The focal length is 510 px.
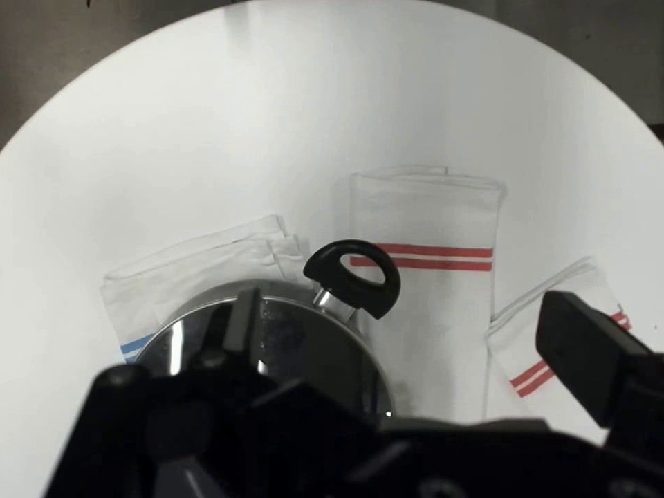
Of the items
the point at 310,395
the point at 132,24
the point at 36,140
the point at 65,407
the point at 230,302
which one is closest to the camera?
the point at 310,395

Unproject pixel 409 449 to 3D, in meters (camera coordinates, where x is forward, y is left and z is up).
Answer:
(0.084, -0.013, -0.033)

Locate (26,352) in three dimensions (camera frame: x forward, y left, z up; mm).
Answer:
(534, 332, -113)

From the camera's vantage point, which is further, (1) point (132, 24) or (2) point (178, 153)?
(1) point (132, 24)

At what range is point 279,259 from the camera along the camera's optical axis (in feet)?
1.734

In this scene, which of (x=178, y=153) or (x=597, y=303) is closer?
(x=178, y=153)

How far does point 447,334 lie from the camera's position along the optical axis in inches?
21.94

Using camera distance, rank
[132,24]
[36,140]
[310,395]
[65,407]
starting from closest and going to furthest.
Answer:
[310,395], [36,140], [65,407], [132,24]

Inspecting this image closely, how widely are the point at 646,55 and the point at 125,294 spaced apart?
1327 millimetres

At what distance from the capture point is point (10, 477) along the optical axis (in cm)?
55.4

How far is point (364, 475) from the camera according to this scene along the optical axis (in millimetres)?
77

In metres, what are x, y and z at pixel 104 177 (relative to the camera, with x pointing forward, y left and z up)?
(0.512, 0.235, 0.074)

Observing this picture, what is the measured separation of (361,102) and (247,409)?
0.464 metres

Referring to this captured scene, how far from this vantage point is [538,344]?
16.6 cm

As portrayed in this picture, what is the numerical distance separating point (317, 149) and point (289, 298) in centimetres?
16.5

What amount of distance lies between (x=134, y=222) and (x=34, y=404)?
0.774ft

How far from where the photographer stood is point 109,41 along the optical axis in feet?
3.720

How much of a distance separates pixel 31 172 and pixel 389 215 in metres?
0.371

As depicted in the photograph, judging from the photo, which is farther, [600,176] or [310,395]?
[600,176]

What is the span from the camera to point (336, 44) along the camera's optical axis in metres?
0.510

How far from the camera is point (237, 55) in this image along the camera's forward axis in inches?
19.83

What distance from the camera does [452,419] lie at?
573 mm

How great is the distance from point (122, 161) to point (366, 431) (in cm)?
49.2
